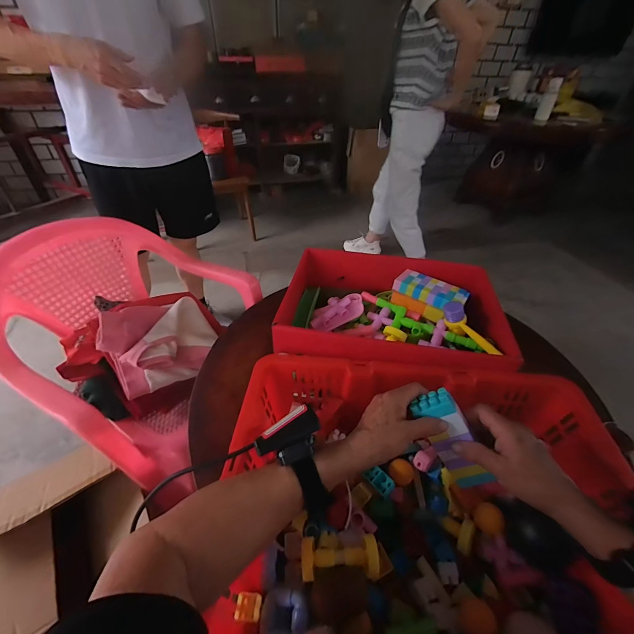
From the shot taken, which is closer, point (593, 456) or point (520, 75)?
point (593, 456)

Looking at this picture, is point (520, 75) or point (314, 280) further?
point (520, 75)

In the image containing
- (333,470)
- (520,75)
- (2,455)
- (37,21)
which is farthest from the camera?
(520,75)

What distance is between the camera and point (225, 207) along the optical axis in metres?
2.10

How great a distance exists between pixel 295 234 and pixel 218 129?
77.4cm

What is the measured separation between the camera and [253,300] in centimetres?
86.7

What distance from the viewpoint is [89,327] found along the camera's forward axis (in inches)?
26.76

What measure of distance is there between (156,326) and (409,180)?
1.20 m

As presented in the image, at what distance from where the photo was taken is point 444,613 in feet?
1.21

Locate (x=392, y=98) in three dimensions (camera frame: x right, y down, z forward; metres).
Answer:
(0.297, -0.861, 1.237)

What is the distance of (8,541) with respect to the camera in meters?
0.58

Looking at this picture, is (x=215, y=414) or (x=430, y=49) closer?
(x=215, y=414)

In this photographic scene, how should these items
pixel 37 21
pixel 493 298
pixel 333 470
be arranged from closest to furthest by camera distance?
pixel 333 470 → pixel 493 298 → pixel 37 21

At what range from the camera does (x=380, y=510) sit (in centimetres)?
43.7

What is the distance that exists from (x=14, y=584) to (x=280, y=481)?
65.8cm

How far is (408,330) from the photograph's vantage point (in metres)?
0.60

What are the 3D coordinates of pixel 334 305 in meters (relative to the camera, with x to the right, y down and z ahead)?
(0.037, -0.024, 0.648)

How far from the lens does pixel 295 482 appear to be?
1.006ft

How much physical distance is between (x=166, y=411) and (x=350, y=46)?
243.7cm

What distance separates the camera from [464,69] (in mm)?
1022

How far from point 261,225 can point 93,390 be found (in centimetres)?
189.2

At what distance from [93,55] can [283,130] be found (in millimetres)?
1805

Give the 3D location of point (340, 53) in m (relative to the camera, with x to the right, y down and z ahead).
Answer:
(0.151, -1.743, 2.071)
